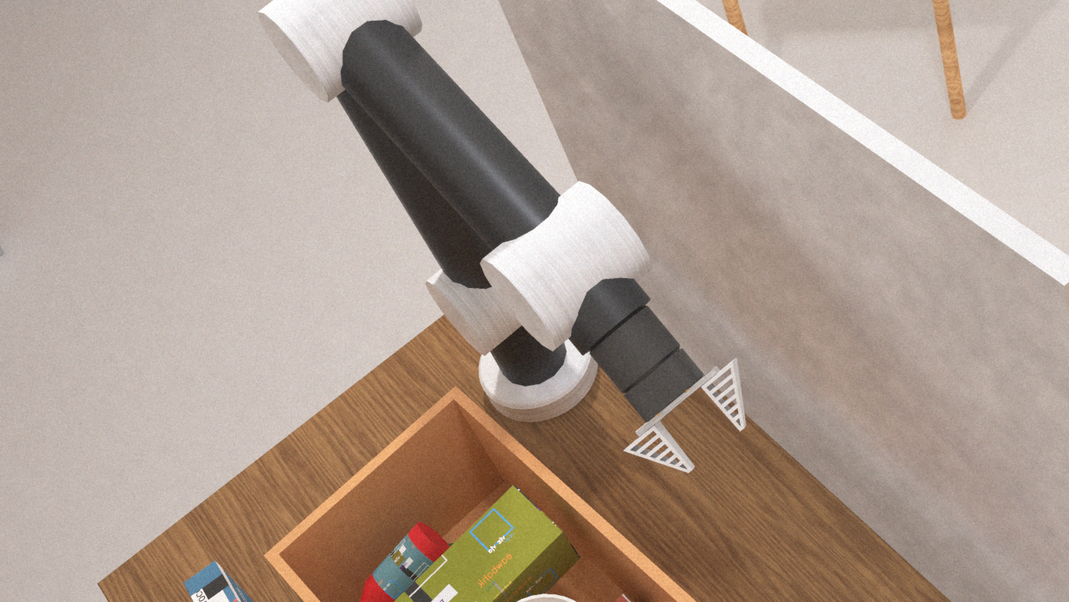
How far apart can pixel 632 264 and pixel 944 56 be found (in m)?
1.79

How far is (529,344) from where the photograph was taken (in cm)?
183.5

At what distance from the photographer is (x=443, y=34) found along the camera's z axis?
3.79 meters

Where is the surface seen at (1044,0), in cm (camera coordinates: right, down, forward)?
(100.1, -59.0, 329.8)

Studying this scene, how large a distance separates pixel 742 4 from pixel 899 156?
2372mm

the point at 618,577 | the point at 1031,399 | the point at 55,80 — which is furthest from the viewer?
the point at 55,80

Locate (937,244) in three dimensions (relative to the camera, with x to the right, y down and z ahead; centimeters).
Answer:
(30.4, -4.2, 126.5)

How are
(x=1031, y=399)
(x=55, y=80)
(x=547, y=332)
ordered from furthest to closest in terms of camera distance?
(x=55, y=80) > (x=547, y=332) > (x=1031, y=399)

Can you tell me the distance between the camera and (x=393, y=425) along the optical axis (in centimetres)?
196.1

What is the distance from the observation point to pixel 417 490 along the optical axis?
1.77 m

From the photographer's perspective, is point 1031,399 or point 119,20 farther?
point 119,20

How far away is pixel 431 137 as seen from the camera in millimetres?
1481

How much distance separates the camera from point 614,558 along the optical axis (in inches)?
64.29

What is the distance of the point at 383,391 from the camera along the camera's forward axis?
2.00 meters

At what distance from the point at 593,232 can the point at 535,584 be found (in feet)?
1.28

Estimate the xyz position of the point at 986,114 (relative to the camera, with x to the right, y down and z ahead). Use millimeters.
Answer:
(854, -353, 3171)

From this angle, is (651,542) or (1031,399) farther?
(651,542)

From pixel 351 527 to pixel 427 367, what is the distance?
309mm

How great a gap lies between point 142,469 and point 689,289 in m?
1.67

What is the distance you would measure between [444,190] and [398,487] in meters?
0.40

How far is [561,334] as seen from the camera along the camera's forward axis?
1446mm

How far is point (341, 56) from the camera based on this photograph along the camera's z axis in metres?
1.51
